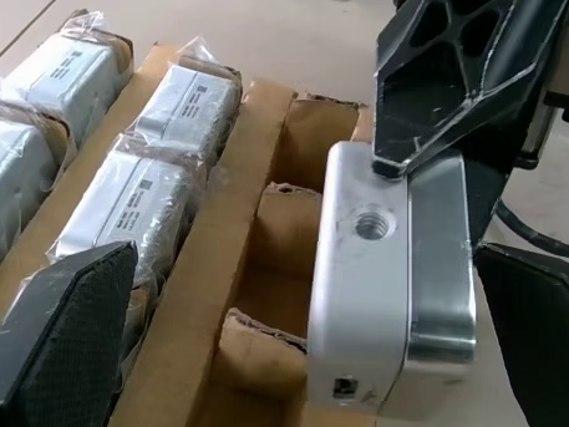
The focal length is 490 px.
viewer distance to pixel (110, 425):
10.6 centimeters
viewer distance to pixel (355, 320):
7.3 centimeters
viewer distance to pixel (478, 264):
9.7 centimeters
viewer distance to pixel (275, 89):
19.6 centimeters
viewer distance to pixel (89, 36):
17.4 centimeters
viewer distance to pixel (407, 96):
9.0 centimeters
